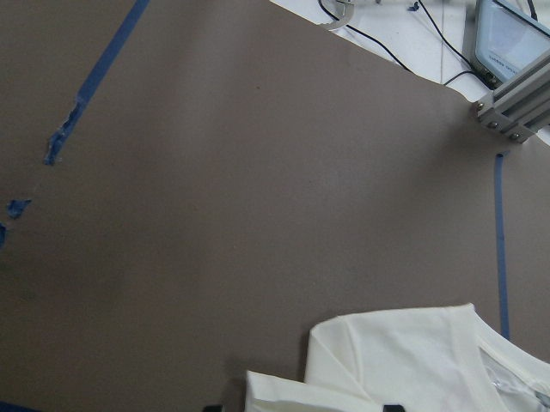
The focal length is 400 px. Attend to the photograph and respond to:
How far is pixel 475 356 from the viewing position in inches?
13.04

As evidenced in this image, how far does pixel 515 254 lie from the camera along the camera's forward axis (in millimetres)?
398

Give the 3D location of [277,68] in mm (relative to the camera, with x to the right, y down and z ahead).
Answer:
(2, -133, 378)

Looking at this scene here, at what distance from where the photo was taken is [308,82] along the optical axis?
0.386m

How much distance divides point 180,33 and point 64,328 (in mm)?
257

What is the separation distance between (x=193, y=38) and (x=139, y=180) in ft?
0.495

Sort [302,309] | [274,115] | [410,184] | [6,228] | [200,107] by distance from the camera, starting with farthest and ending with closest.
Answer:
1. [410,184]
2. [274,115]
3. [200,107]
4. [302,309]
5. [6,228]

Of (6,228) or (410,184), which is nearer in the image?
(6,228)

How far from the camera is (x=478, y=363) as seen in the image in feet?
1.082

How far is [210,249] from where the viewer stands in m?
0.286

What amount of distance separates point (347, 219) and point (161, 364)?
0.183 meters

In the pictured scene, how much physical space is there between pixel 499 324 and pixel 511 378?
4.5 centimetres

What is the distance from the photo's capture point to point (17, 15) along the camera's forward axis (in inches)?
11.88

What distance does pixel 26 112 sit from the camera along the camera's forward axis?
276 millimetres

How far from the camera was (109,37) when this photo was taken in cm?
32.4

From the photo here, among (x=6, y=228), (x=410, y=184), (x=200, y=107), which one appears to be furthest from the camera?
(x=410, y=184)

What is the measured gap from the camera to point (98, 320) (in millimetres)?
243

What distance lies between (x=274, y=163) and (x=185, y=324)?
0.486 ft

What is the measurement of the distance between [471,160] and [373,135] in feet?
0.401

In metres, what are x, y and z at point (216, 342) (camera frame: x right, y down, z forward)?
(-0.039, 0.088, 0.262)

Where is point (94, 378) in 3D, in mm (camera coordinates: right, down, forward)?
(-105, 99, 230)

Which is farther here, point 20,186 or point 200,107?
point 200,107

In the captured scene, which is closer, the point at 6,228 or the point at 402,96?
the point at 6,228
